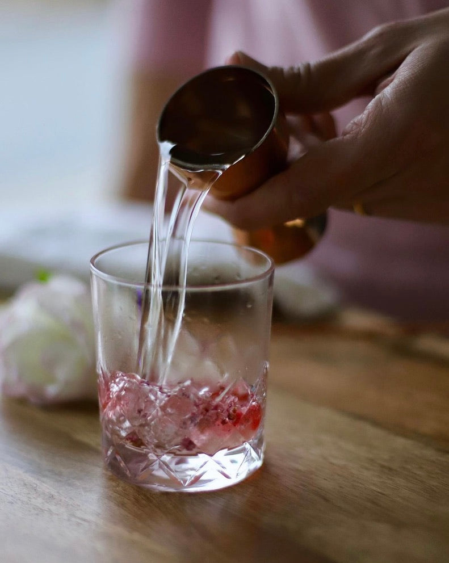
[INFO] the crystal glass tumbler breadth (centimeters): 6.9
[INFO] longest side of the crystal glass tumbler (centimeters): 10.2
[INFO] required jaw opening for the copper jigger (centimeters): 5.0
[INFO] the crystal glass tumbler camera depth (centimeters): 45.4
